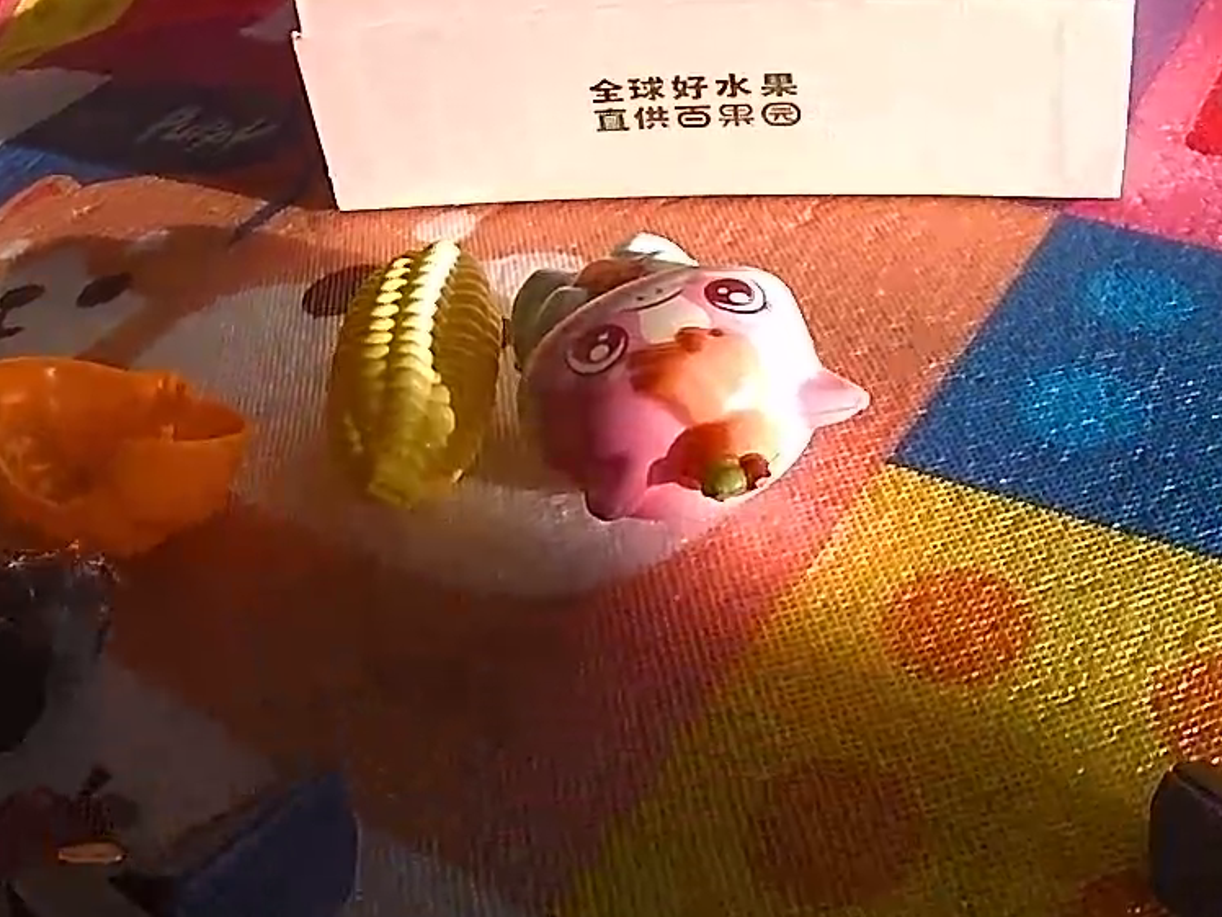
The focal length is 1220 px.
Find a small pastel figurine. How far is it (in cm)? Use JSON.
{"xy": [672, 378], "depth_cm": 17.8}
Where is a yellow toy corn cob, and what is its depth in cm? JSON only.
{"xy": [419, 348], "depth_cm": 20.2}
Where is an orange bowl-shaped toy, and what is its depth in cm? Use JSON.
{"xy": [100, 458], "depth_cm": 19.5}
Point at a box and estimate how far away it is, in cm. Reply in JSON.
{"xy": [799, 53], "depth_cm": 26.1}
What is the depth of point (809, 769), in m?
0.164
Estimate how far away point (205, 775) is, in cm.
17.0
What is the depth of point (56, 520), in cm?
19.0
